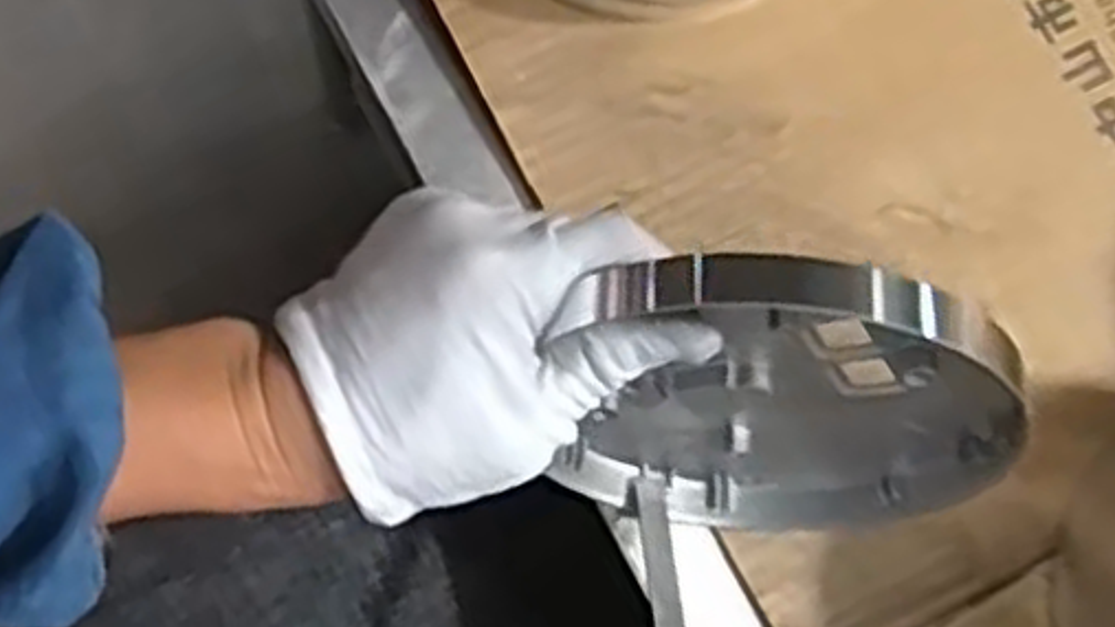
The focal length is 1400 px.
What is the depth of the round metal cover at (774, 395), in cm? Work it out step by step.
Endpoints: (577, 329), (1022, 371)
Actual size ≈ 12.1 cm
Size in the image = sqrt((1022 - 577)^2 + (371 - 329)^2) = 447 px
Depth = focal length * actual size / size in the image = 1400 * 12.1 / 447 = 37.9 cm
